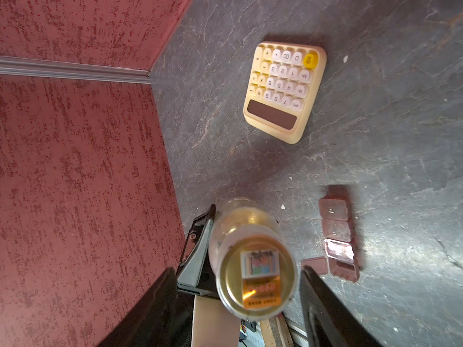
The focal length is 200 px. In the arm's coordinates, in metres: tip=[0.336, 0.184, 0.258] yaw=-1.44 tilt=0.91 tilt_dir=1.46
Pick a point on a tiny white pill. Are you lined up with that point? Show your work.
Tiny white pill: pixel (283, 206)
Spot straight below the gripper: (233, 280)
Error right in the picture: about -0.145 m (measured parallel to the ground, though from here the point appears right of the landing spot)
Error up in the picture: about -0.094 m (measured parallel to the ground, though from here the point appears above the landing spot)
Picture right, in the arm's axes = (cos(yaw), sin(yaw)) = (cos(-1.44), sin(-1.44)) = (0.130, -0.991)
Picture up, in the arm's axes = (-sin(yaw), cos(yaw)) = (0.991, 0.130)
Move = error right * picture right + error up * picture up = -0.145 * (0.130, -0.991) + (-0.094) * (0.991, 0.130) = (-0.112, 0.131) m
Goal = tip + move = (0.336, 0.184) + (-0.112, 0.131) = (0.224, 0.315) m
Length of the move = sqrt((-0.112)^2 + 0.131^2) = 0.172 m
Lined up (within 0.02 m)? 0.172 >= 0.02, so no
